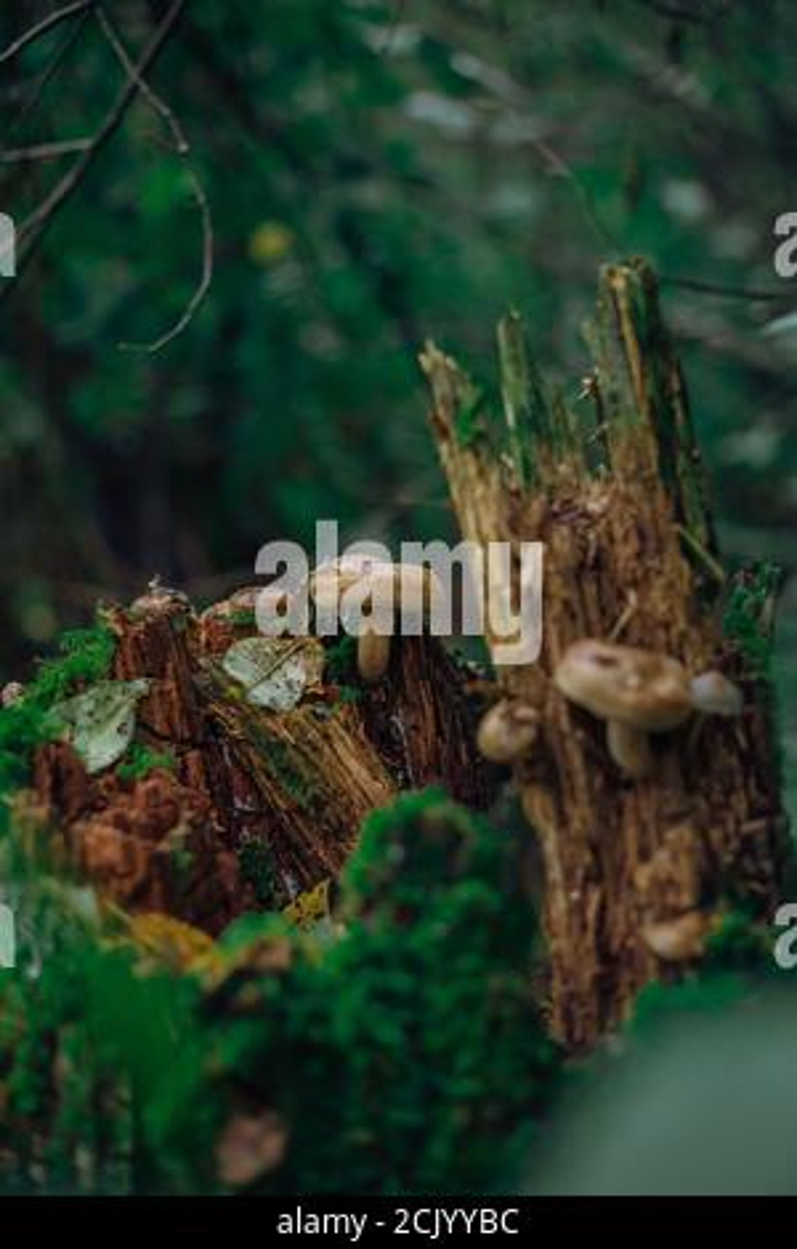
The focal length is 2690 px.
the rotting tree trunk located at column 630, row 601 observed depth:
42.2 inches
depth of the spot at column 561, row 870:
42.2 inches
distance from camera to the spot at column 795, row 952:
42.4 inches
